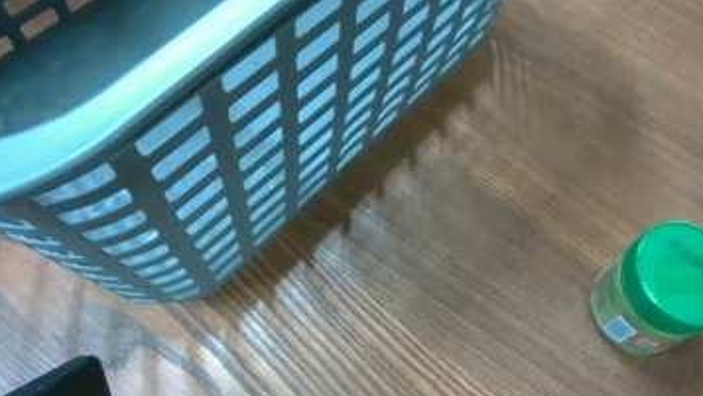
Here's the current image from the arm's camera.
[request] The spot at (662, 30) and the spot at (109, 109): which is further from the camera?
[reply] The spot at (662, 30).
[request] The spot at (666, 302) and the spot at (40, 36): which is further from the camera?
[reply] The spot at (40, 36).
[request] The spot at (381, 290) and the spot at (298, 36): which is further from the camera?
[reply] The spot at (381, 290).
